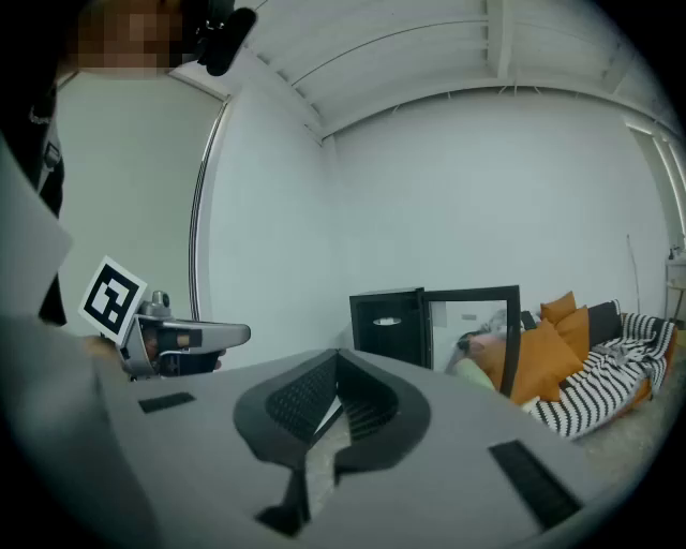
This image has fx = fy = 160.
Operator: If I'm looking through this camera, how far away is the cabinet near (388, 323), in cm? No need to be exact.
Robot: about 83 cm
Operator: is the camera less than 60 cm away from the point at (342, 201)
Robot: no
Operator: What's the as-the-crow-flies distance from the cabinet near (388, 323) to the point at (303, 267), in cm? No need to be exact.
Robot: about 65 cm
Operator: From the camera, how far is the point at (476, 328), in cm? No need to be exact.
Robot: about 47 cm
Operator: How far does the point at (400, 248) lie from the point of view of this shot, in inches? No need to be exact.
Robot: about 48 in
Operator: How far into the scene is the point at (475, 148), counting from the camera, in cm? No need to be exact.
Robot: about 89 cm
